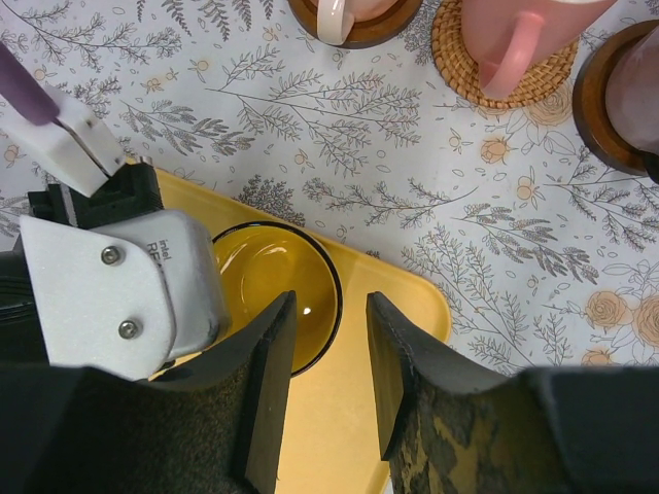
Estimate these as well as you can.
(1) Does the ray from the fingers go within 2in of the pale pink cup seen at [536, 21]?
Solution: No
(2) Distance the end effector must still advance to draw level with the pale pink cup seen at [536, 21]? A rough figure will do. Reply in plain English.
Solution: Roughly 6in.
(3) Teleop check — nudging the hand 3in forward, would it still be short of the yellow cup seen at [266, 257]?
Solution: Yes
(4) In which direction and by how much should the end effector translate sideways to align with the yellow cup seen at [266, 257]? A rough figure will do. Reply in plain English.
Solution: 2in left to line up with the yellow cup seen at [266, 257].
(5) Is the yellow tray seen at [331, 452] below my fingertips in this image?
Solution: Yes.
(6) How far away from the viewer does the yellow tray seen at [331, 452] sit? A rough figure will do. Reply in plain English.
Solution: Roughly 12in.
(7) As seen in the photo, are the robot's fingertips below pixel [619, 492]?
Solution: No.
